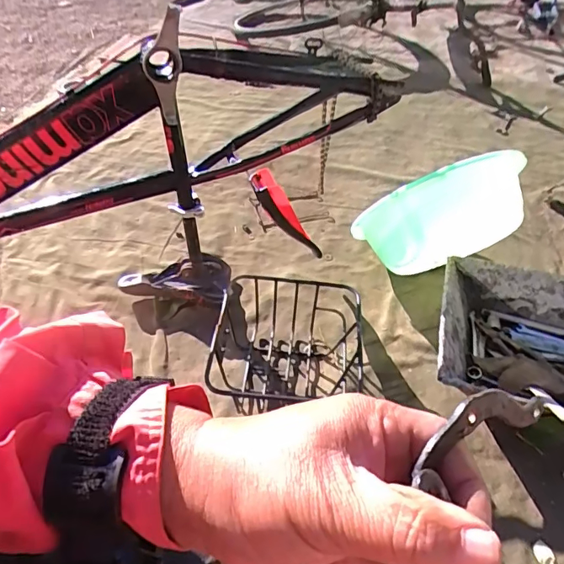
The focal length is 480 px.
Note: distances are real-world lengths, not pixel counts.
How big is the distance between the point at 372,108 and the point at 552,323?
1.772 ft

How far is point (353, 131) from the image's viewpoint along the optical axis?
123.1 cm

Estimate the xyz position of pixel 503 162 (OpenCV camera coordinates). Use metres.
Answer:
(0.362, -0.196, 0.791)

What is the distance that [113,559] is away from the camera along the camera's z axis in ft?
0.70

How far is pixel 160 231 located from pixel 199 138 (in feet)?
1.24

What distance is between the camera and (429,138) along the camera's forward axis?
127.9 centimetres

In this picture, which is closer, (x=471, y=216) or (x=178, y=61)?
(x=178, y=61)

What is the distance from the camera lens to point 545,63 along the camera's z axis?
5.121 ft

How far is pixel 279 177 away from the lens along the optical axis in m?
1.28

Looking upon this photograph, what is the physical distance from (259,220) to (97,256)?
38.3 centimetres

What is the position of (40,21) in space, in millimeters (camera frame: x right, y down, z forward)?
(-1127, -1218, 2264)

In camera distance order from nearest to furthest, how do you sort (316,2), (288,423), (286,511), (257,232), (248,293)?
(286,511) < (288,423) < (248,293) < (257,232) < (316,2)

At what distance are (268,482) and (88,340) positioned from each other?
12.7cm

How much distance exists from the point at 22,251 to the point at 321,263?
0.69 m

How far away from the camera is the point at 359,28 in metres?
1.43

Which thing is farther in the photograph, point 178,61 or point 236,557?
point 178,61

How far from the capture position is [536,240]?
1087mm

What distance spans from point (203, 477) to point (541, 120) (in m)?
1.47

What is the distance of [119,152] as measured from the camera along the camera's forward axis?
52.36 inches

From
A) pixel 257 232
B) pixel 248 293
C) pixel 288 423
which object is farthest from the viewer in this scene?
pixel 257 232

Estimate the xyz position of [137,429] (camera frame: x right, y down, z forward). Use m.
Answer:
(-0.063, 0.064, 0.210)

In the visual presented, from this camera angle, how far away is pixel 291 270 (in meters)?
1.06

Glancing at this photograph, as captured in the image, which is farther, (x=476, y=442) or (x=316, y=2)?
(x=316, y=2)
